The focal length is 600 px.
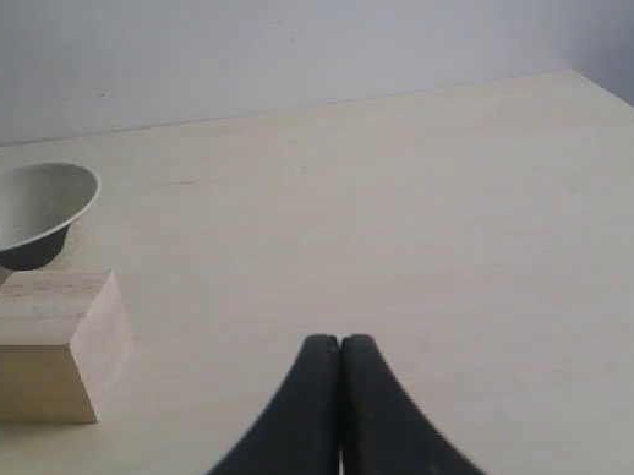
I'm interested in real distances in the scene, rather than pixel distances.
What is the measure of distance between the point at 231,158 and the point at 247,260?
6.72 inches

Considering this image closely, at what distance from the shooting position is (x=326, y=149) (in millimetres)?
587

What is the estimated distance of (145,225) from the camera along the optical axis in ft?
1.639

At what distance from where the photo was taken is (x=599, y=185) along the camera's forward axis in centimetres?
49.2

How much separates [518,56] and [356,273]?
1.317 feet

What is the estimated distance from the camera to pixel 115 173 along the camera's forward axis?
0.582 metres

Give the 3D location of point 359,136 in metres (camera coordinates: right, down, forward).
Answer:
(0.043, -0.102, 0.606)

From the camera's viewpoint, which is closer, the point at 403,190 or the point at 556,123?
the point at 403,190

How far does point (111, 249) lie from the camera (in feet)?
1.564

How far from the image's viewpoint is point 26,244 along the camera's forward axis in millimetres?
402

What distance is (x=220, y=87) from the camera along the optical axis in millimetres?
656

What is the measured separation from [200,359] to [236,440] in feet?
0.216

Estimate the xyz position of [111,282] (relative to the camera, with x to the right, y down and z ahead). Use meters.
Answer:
(-0.117, 0.025, 0.350)

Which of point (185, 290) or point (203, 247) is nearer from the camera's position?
point (185, 290)

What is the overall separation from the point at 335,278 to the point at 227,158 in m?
0.222

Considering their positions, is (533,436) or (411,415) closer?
(411,415)

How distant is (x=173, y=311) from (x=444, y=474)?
0.356 m

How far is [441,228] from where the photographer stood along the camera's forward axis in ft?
1.516

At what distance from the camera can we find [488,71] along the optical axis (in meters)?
0.688

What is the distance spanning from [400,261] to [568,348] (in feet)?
0.416

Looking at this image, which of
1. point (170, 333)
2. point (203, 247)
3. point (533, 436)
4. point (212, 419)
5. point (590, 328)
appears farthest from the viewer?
point (203, 247)

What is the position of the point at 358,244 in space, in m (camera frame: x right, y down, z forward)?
(0.031, 0.005, 0.454)

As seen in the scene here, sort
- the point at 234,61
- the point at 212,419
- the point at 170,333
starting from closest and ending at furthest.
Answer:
the point at 212,419 < the point at 170,333 < the point at 234,61
